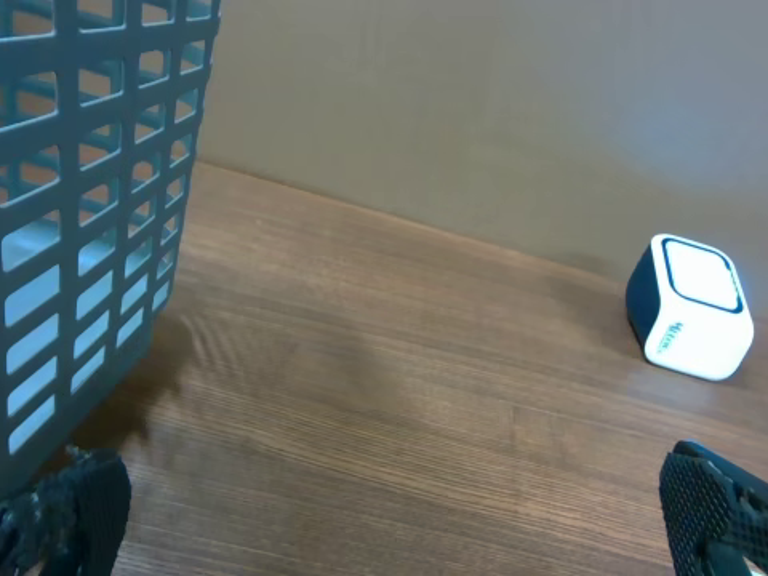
Measured sideways from the fingers, the position of the white barcode scanner located at (x=690, y=319) is 25.6 cm right.
Along the camera's viewing axis, the white barcode scanner located at (x=690, y=319) is 45.5 cm out.
